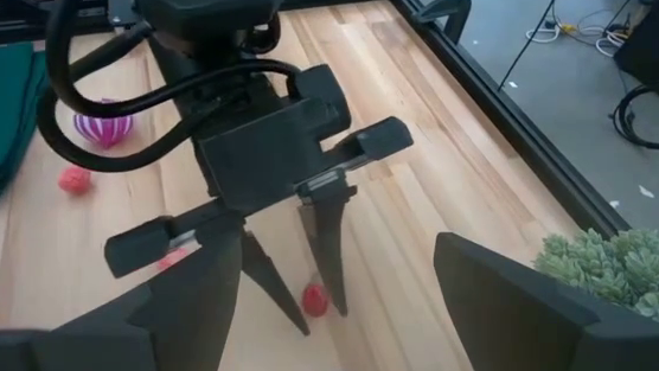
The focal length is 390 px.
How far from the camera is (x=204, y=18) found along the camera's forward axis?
14.1 centimetres

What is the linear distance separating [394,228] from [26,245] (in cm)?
33.0

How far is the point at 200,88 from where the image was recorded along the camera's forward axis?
19.9cm

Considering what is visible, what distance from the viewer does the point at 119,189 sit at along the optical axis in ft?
1.195

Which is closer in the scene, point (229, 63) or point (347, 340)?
point (229, 63)

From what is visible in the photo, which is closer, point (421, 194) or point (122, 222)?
point (122, 222)

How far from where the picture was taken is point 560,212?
40.8 centimetres

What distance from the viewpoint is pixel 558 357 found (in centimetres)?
6.5

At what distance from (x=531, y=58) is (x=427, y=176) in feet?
6.621

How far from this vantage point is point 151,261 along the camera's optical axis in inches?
7.50

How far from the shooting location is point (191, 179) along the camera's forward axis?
0.379 m

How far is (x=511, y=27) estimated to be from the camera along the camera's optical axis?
217.6cm

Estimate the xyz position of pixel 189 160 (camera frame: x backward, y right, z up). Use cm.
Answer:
(-39.3, -14.7, 2.6)

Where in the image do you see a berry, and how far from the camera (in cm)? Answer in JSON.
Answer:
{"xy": [315, 301], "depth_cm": 31.0}

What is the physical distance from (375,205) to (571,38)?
241.9 cm

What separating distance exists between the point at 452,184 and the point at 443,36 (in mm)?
256

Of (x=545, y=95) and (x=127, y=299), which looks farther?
(x=545, y=95)

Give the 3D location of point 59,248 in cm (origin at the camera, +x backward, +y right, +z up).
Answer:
(-32.1, -23.6, -5.5)
